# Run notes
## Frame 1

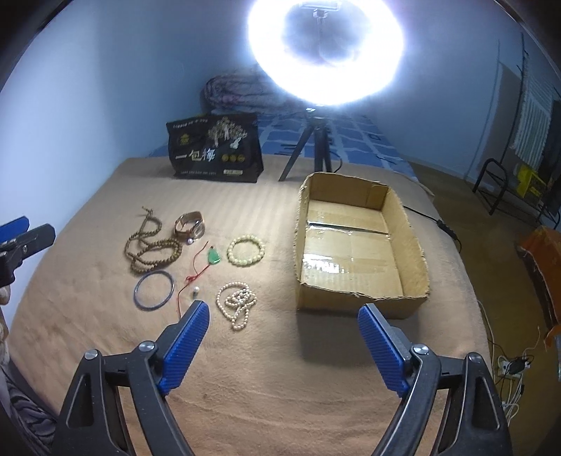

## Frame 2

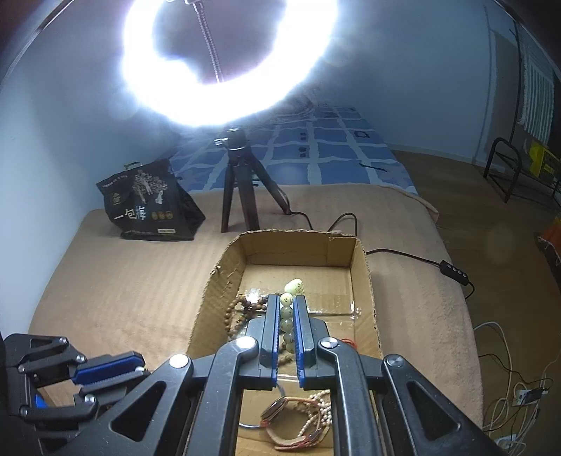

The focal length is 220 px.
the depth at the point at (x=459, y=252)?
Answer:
Close to 27.2 in.
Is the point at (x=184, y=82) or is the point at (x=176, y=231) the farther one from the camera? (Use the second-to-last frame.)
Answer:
The farther one is the point at (x=184, y=82).
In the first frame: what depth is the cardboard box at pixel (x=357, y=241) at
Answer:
The camera is 13.8 in from the cardboard box at pixel (x=357, y=241).
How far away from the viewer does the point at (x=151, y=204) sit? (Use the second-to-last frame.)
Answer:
Estimated at 16.7 in.
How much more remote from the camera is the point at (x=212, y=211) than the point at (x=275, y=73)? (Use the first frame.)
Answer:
Roughly 4.2 in farther from the camera.
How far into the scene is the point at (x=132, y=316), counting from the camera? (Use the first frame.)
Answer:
Around 9.5 in.
